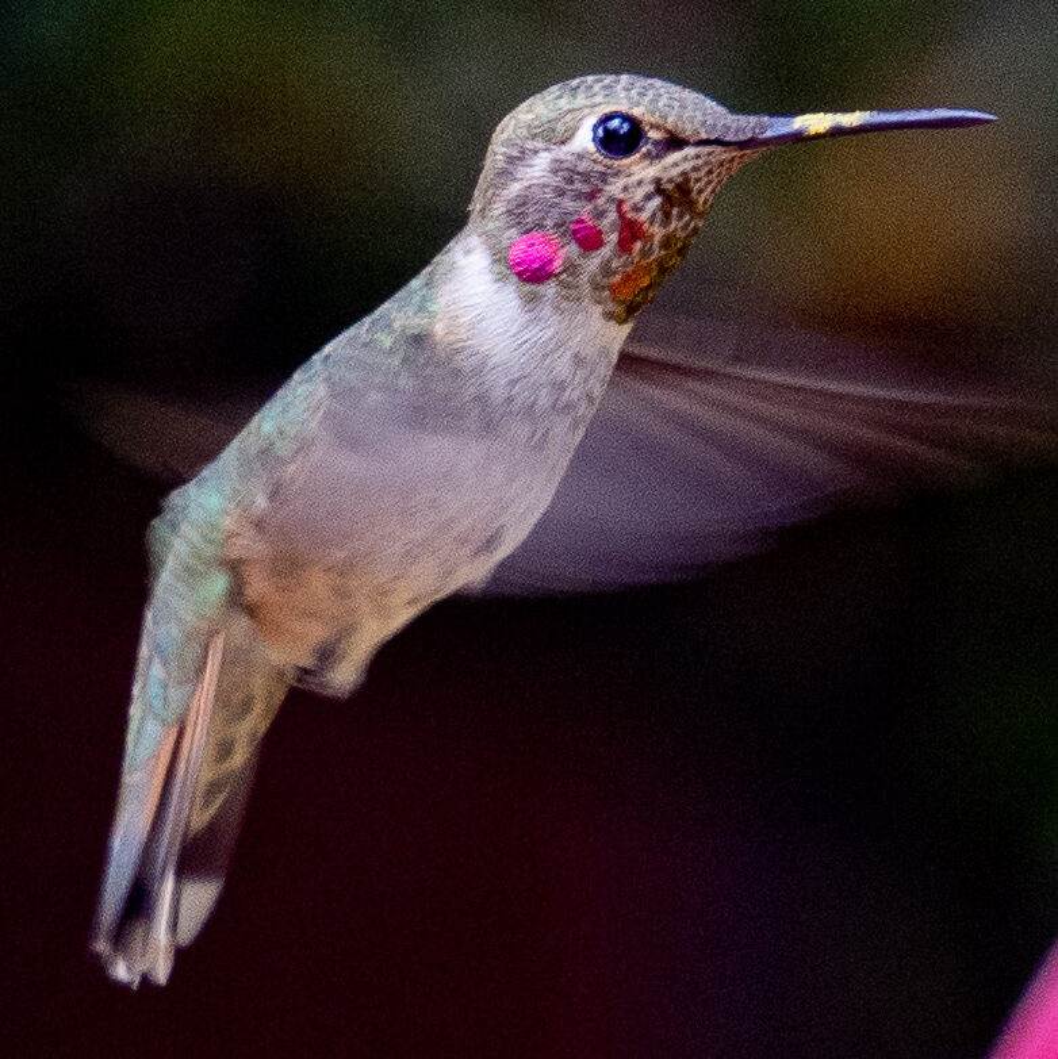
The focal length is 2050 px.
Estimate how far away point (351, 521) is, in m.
0.143
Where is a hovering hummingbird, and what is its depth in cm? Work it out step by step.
Pixel: (410, 460)
Edge pixels: (92, 947), (701, 95)
Size in pixels = sqrt((701 - 92)**2 + (947 - 95)**2) = 1047 px
True size ~ 7.2 cm
Distance from the camera = focal length * true size / size in pixels = 2050 * 7.2 / 1047 = 14.1 cm
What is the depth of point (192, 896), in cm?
17.4
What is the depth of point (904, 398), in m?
0.132
